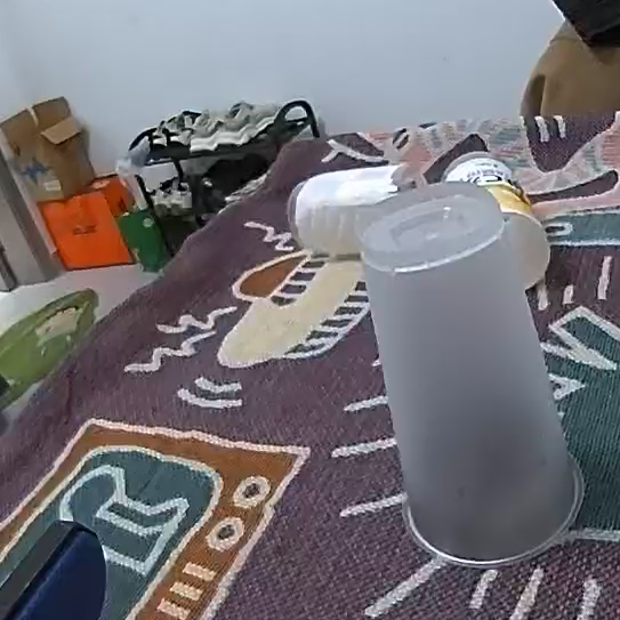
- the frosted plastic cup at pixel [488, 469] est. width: 62 mm
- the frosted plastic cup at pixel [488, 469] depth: 276 mm
